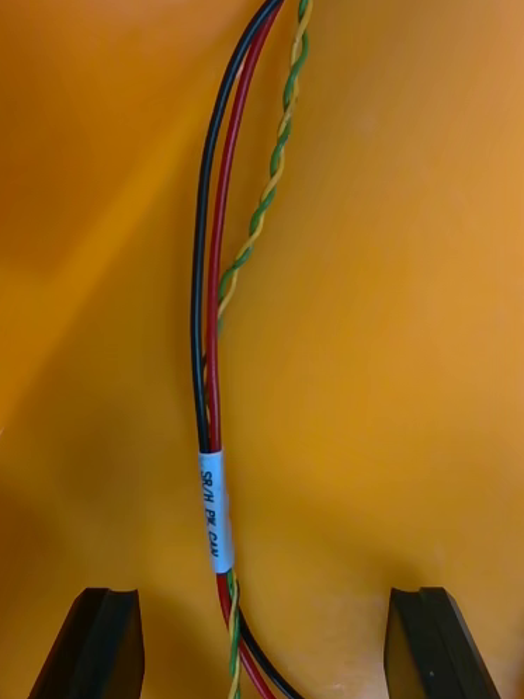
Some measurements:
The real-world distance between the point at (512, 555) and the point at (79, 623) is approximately 3 in.
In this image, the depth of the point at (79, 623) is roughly 4 in.
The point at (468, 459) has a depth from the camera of 4 in.
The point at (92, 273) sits 4 in from the camera.
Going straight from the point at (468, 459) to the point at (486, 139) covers 2 in.
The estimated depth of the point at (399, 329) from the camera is 4 in.
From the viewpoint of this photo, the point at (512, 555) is 4 in away.
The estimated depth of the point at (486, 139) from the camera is 4 in.
